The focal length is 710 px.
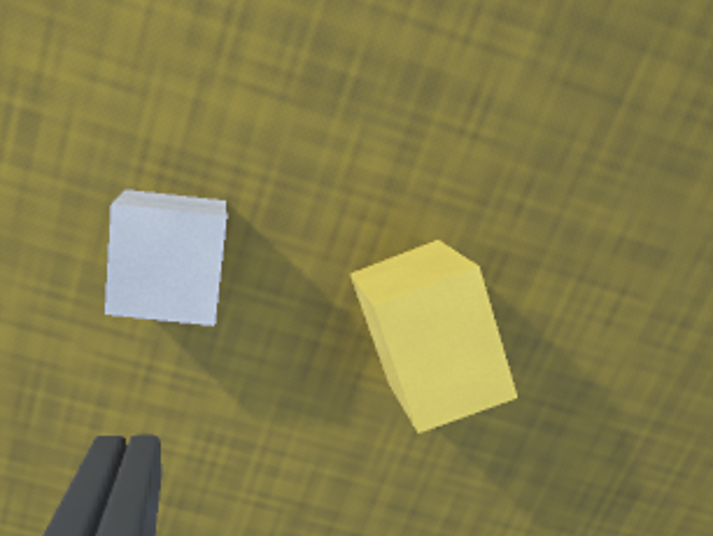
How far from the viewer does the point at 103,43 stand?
0.189 m

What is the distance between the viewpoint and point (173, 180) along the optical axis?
0.657ft

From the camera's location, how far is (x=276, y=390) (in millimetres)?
221

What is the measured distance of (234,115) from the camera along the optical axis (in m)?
0.200

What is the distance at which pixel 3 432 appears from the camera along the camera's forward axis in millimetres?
207

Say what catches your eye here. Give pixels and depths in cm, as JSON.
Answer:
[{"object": "cube", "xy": [164, 257], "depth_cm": 17.6}, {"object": "block", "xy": [434, 334], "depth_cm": 18.8}]

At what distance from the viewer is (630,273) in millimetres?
233

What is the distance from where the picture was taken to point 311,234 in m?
0.212

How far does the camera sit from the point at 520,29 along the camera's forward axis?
21.0 cm
